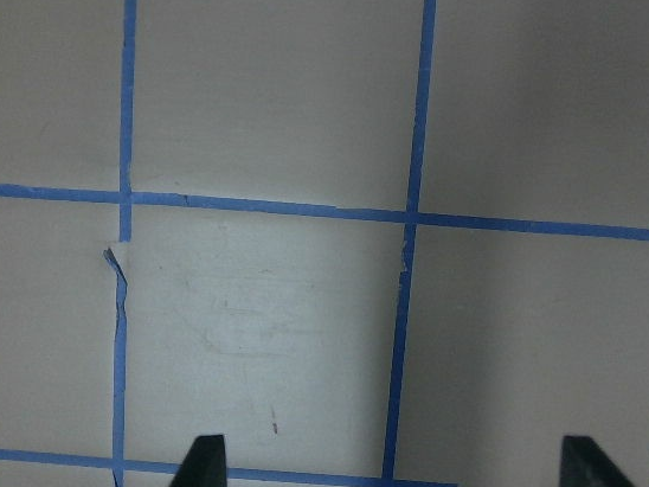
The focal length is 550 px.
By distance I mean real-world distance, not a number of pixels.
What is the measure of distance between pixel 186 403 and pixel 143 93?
0.270m

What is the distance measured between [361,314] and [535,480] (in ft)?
0.721

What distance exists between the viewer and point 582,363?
0.471m

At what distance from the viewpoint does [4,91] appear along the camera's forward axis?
469 mm

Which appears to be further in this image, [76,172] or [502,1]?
[76,172]

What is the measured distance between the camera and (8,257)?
0.485 meters

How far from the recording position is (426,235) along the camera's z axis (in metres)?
0.466

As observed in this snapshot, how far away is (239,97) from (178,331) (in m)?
0.207

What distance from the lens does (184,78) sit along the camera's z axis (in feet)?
1.515

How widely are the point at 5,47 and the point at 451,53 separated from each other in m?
0.368

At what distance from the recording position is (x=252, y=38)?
0.455 m

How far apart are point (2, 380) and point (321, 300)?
0.293 metres

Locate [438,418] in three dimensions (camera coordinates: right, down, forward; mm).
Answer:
(102, 156, 483)

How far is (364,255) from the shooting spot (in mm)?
471

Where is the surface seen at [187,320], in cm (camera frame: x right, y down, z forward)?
(-11.9, 6.7, 48.4)

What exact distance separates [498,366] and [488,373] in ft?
0.034

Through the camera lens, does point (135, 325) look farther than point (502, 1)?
Yes

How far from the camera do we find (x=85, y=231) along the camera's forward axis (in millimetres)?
479

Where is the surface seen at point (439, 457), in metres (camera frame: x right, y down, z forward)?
(0.104, 0.193, 0.487)

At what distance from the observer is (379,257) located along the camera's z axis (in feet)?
1.543
